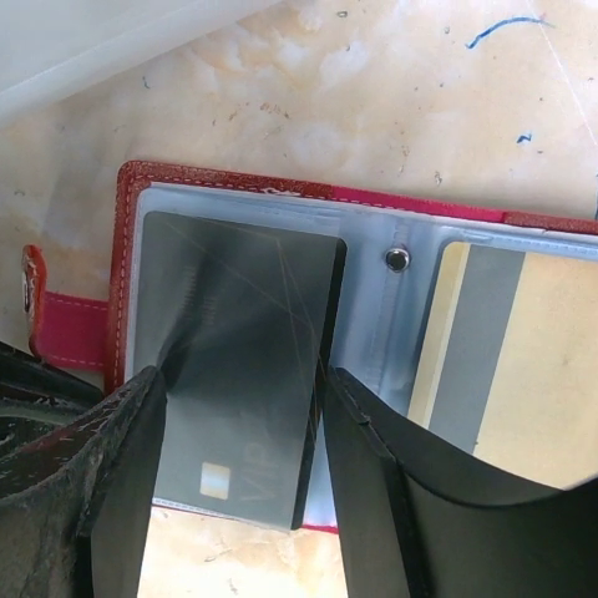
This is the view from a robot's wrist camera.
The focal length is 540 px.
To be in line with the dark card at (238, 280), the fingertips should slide 2 mm to the left.
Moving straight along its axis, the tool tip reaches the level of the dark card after 20 mm.
